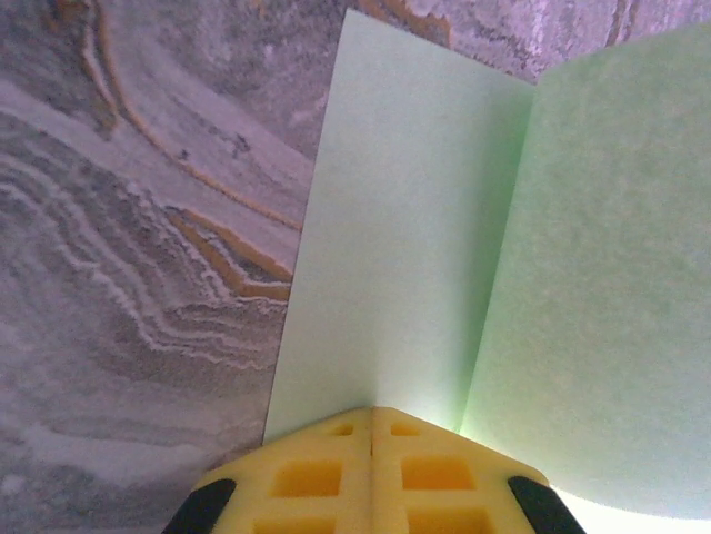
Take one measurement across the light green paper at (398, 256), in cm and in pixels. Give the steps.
True size ≈ 6.7 cm
Edges: (370, 404), (439, 48)
Apparent size = √((439 − 370)² + (404 − 48)²) = 363 px
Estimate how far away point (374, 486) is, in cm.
6.1
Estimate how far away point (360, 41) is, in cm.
5.6
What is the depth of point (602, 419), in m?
0.065
